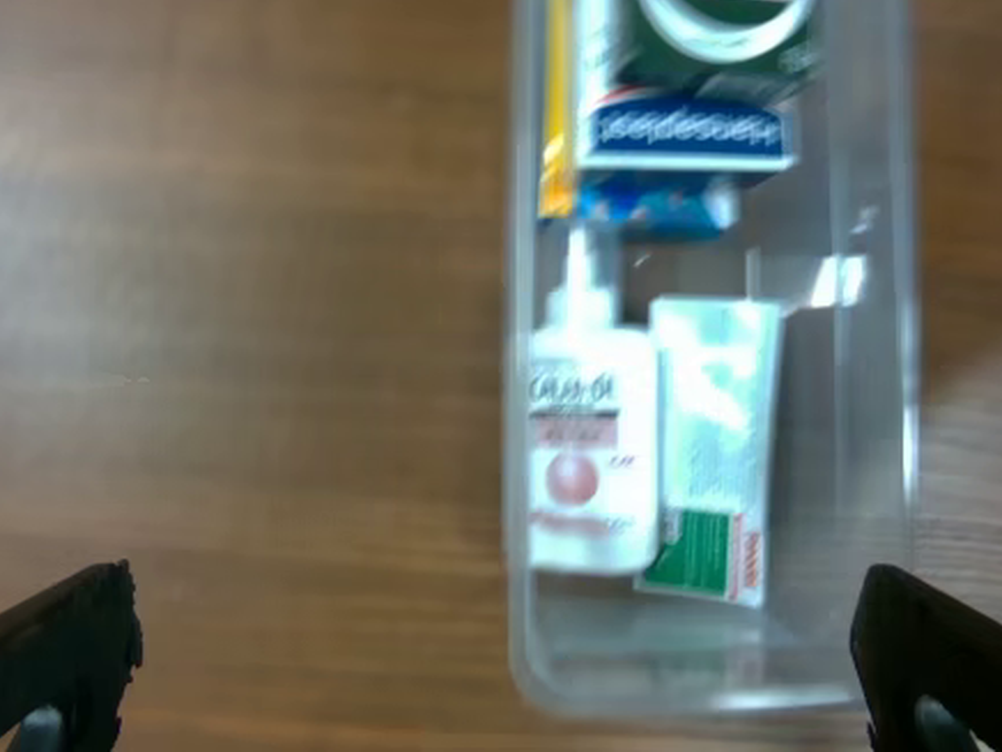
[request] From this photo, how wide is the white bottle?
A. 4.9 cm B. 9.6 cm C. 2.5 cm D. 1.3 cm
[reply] A
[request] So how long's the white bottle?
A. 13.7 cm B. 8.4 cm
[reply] A
